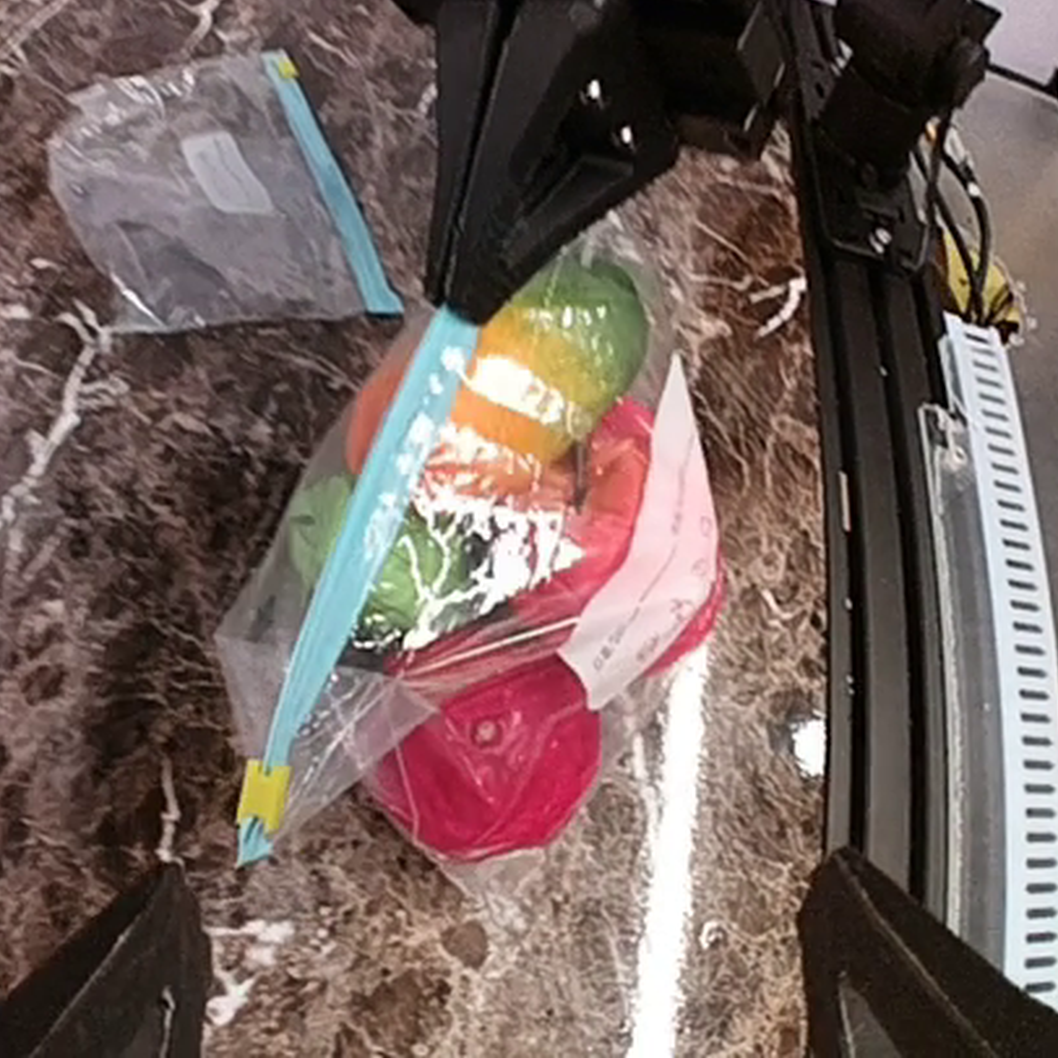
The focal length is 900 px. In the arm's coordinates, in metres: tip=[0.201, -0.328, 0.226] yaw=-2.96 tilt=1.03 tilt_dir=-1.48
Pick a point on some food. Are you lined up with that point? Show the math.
Food: pixel (564, 353)
Where the gripper would land if it went straight down: (409, 954)
Offset right in the image ≈ 0.028 m
Offset up in the image ≈ 0.143 m
Image right, in the arm's axes = (cos(yaw), sin(yaw)) = (cos(-2.96), sin(-2.96)) = (-0.984, -0.181)
Image up, in the arm's axes = (-sin(yaw), cos(yaw)) = (0.181, -0.984)
Move = offset right × image right + offset up × image up = 0.028 × (-0.984, -0.181) + 0.143 × (0.181, -0.984) = (-0.002, -0.146) m
Target = tip + move = (0.201, -0.328) + (-0.002, -0.146) = (0.199, -0.474) m
Distance to move = √((-0.002)² + (-0.146)²) = 0.146 m
Lined up (within 0.02 m)? 0.146 ≥ 0.02, so no
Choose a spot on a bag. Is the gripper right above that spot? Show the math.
Bag: pixel (551, 577)
Where the gripper would land if it went straight down: (409, 954)
Offset right in the image ≈ 0.026 m
Offset up in the image ≈ 0.087 m
Image right, in the arm's axes = (cos(yaw), sin(yaw)) = (cos(-2.96), sin(-2.96)) = (-0.984, -0.181)
Image up, in the arm's axes = (-sin(yaw), cos(yaw)) = (0.181, -0.984)
Move = offset right × image right + offset up × image up = 0.026 × (-0.984, -0.181) + 0.087 × (0.181, -0.984) = (-0.010, -0.090) m
Target = tip + move = (0.201, -0.328) + (-0.010, -0.090) = (0.191, -0.418) m
Distance to move = √((-0.010)² + (-0.090)²) = 0.091 m
Lined up (within 0.02 m)? 0.091 ≥ 0.02, so no
